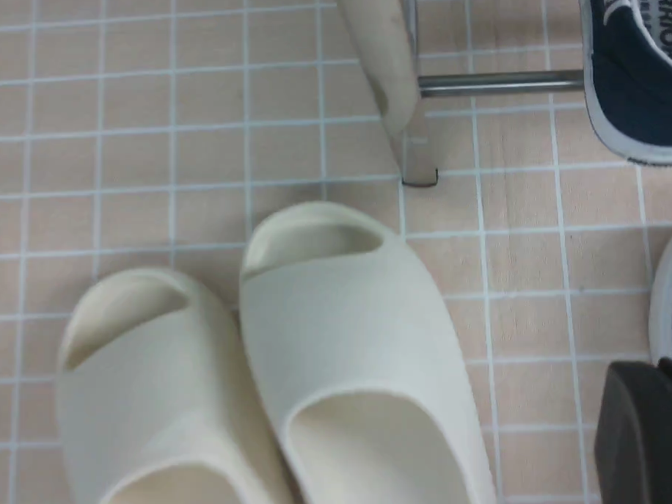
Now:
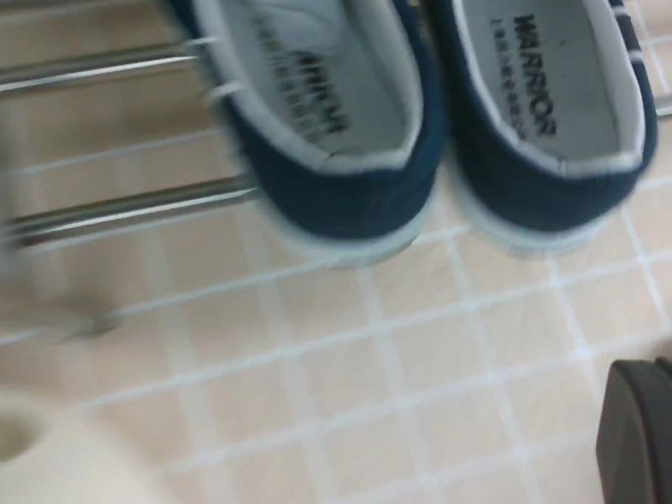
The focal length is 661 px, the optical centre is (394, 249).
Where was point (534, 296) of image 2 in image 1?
out of view
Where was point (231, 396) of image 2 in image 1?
[514, 259]
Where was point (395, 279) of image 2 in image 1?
[665, 192]
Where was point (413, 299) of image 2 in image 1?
out of view
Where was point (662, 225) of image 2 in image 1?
out of view
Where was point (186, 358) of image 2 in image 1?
[484, 224]
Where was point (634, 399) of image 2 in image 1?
on the gripper
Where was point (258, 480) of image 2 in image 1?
[527, 327]
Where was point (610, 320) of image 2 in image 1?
out of view
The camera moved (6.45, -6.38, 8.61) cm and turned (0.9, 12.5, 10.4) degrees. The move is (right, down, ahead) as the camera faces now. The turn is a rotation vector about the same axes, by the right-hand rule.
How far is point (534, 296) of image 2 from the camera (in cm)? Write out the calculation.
In image 1: out of view, so can't triangulate
Depth by eye ≈ 34.3 cm
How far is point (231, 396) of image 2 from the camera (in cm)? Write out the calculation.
In image 1: (514, 259)
Lens distortion: small
Corrected for the turn = (514, 259) rotated by (-0.9, -12.5, -10.4) degrees = (370, 261)
Shift in x = 370 - 231 = 139 px
Pixels from centre = 370 - 394 = -24 px
Depth = (focal length * move right - pixels from centre * move ahead) / shift = (661 * 6.45 - (-24) * 8.61) / 139 = (4263.45 - (-206.64)) / 139 = 4470.09 / 139 = 32.2 cm
